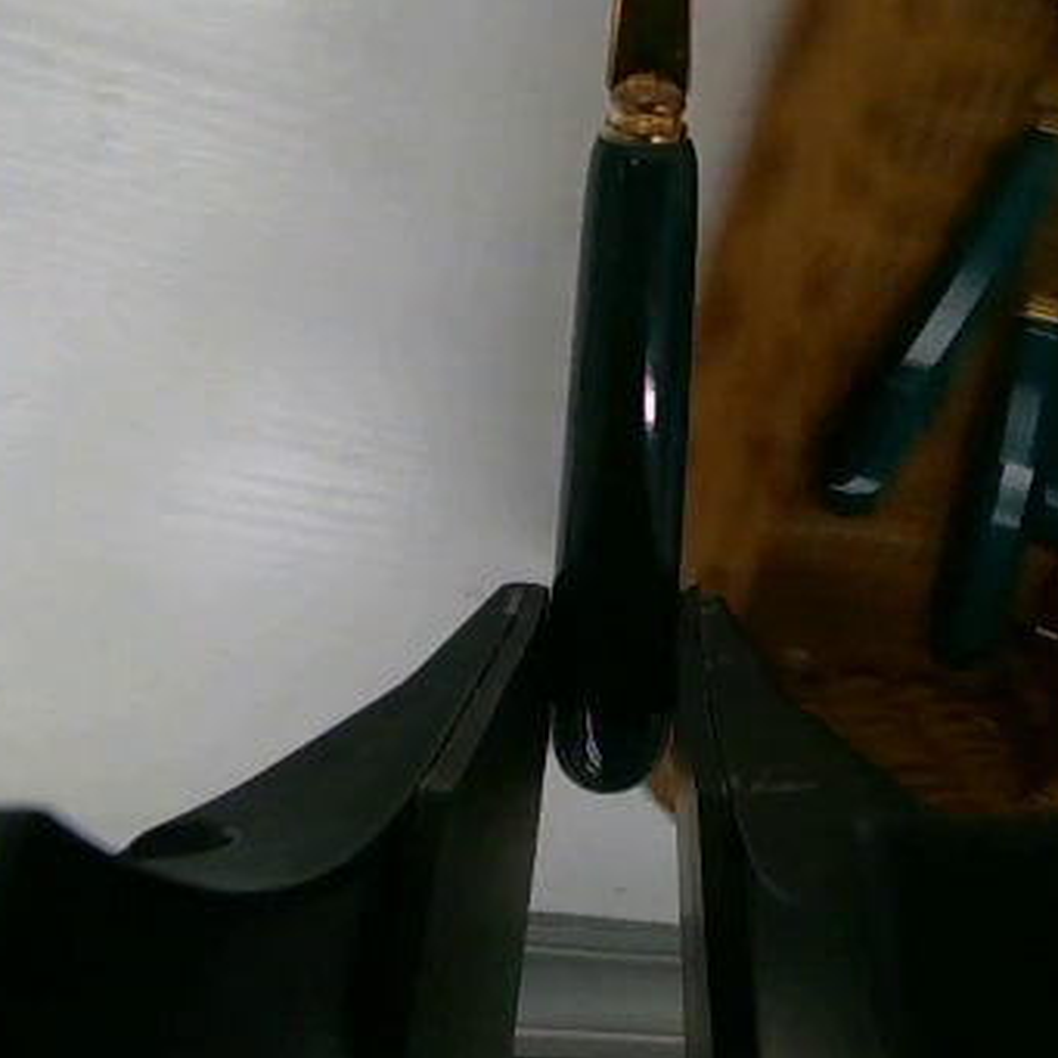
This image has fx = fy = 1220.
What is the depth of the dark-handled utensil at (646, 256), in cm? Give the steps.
Physical size ≈ 1.2 cm
Edge pixels: (583, 252), (694, 259)
Size in pixels = √((694 − 583)² + (259 − 252)²) = 111 px
Depth = focal length × physical size / size in pixels = 1220 × 1.2 / 111 = 13.2 cm
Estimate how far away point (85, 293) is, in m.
0.218
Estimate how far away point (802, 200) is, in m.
0.230
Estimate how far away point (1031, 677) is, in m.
0.265
